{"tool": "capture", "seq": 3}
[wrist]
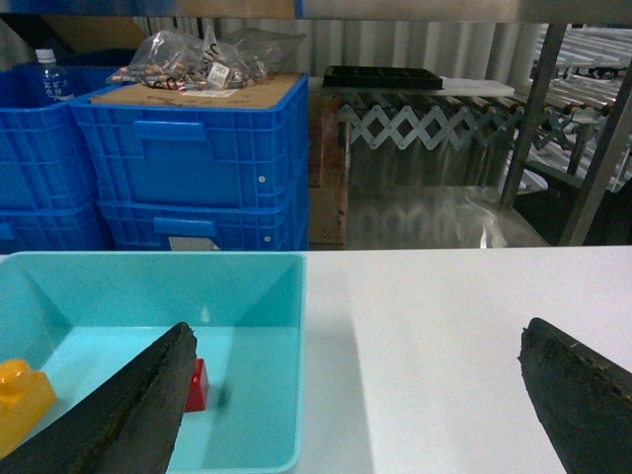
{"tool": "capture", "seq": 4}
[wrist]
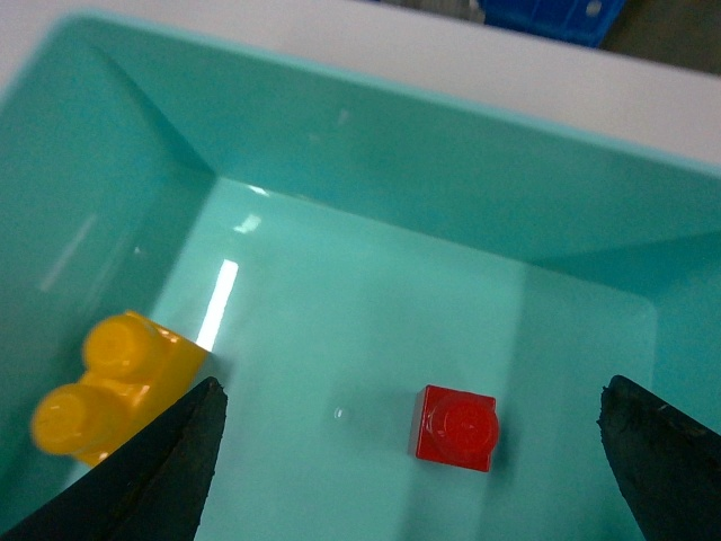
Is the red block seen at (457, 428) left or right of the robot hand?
right
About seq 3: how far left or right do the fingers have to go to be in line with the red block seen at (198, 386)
12.1cm left
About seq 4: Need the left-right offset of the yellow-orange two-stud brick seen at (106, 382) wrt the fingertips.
11.9cm left
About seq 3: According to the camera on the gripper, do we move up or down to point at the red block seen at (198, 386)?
down
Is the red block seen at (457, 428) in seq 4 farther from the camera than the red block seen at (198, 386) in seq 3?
nope
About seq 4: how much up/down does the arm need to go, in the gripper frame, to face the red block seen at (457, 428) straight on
6.7cm down
